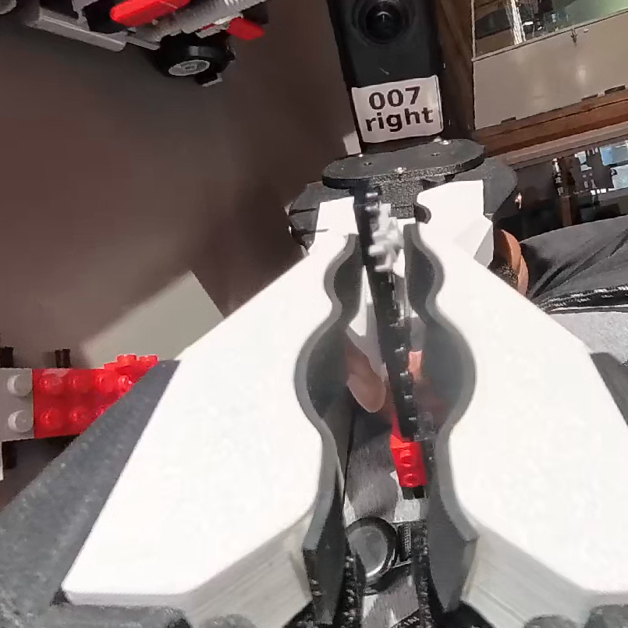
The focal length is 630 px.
Pixel (x=129, y=307) farther than pixel (x=165, y=381) by? Answer: 10.6 cm.
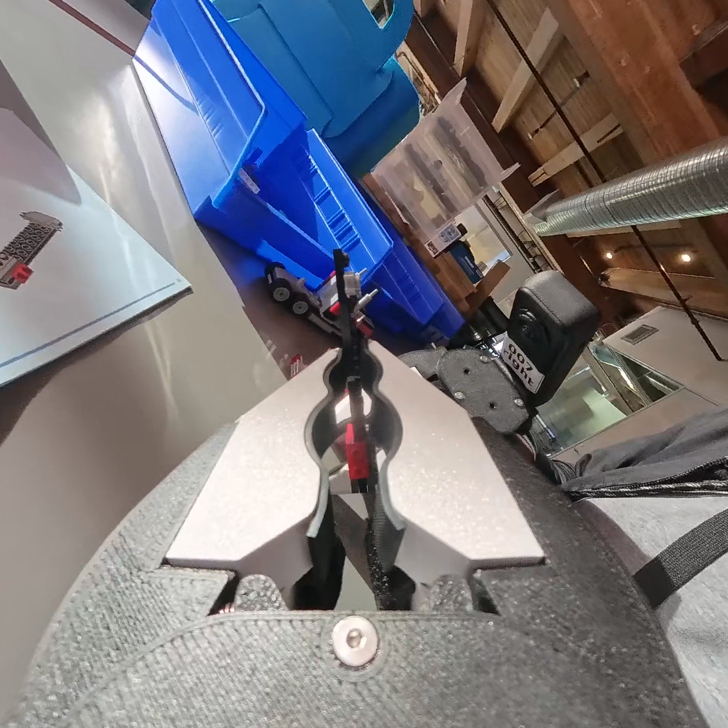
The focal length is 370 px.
Pixel (x=664, y=4) farther than pixel (x=530, y=541) by? Answer: 291.5 cm.
